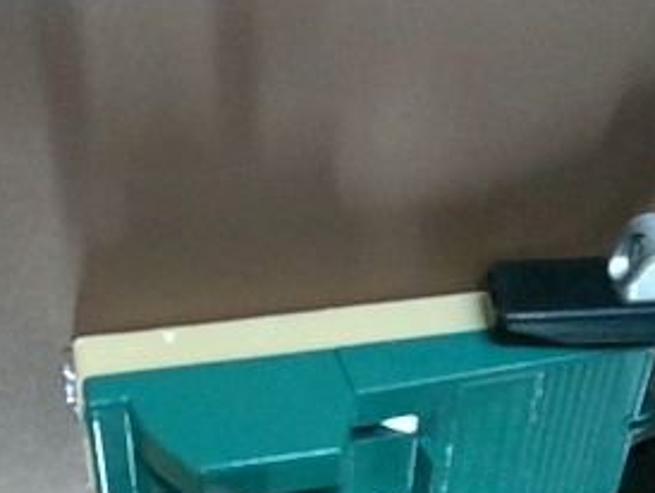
1. Is the spot at x=574, y=443 nearer to the camera than the spot at x=96, y=106, or the other way round? Tell me briefly.
The closer one is the spot at x=96, y=106.
2. Could you tell me how far apart the spot at x=120, y=41 and the spot at x=197, y=235 really are? Roughly is fine. Tell me briefly.
I get 41 mm.
3. Work out how far the spot at x=574, y=278 is from the spot at x=96, y=106. Roughly is fine. Tell me briefly.
Roughly 102 mm in a straight line.
